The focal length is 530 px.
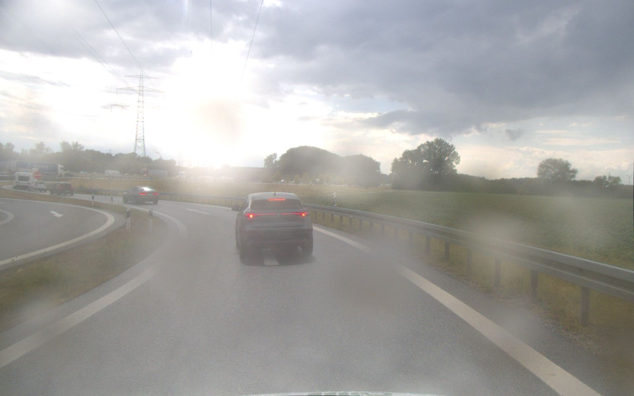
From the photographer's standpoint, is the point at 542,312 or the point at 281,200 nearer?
the point at 542,312

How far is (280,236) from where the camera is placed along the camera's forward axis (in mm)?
11749

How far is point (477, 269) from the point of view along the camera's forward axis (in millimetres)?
10514

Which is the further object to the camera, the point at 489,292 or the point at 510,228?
the point at 510,228

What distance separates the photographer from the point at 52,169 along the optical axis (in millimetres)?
54567

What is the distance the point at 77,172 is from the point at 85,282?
5075 cm

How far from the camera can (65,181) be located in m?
55.2

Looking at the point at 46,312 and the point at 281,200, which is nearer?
the point at 46,312

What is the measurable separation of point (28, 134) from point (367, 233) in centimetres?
4780

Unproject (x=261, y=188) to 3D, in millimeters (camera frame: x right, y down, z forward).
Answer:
(-1312, -129, 11583)

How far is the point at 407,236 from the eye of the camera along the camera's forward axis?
17.4m

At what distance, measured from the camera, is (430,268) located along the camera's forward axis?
10.5 metres

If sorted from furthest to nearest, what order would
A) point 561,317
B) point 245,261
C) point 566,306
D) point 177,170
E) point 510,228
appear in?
point 510,228 > point 177,170 > point 245,261 > point 566,306 > point 561,317

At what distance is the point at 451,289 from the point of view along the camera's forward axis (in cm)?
812

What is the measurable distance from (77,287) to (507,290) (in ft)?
23.2

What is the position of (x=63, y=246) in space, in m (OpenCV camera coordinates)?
(-7.27, 1.37, 14.97)

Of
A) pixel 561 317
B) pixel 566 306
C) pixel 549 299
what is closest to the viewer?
pixel 561 317

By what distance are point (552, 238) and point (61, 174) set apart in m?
47.6

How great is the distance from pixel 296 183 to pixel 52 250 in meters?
7.00

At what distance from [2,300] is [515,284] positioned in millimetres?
7522

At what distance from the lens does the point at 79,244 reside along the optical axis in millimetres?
15076

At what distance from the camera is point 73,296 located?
8551 mm

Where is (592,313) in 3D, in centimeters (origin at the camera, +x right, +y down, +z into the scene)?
(312, 130, 614)
